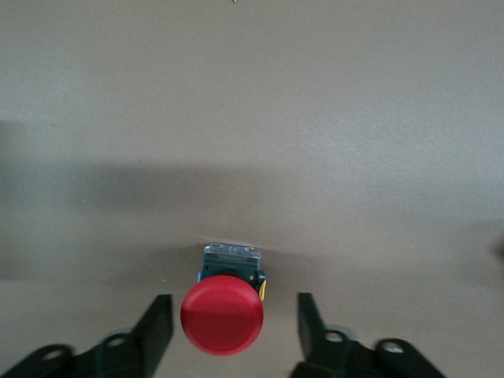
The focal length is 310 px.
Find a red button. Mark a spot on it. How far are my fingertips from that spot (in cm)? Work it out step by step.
Where the fingertips would meet: at (235, 307), depth ≈ 16.4 cm
Red button: at (221, 313), depth ≈ 13.9 cm
Forward = object depth − fingertip depth = 13.9 − 16.4 = -2.5 cm
Right of the fingertips ≈ -0.5 cm
Down from the fingertips ≈ -0.7 cm
Distance = √(forward² + right² + down²) = √((-2.5)² + (-0.5)² + (-0.7)²) = 2.6 cm
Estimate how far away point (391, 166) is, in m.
0.21
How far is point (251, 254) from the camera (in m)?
0.20
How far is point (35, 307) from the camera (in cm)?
21.8
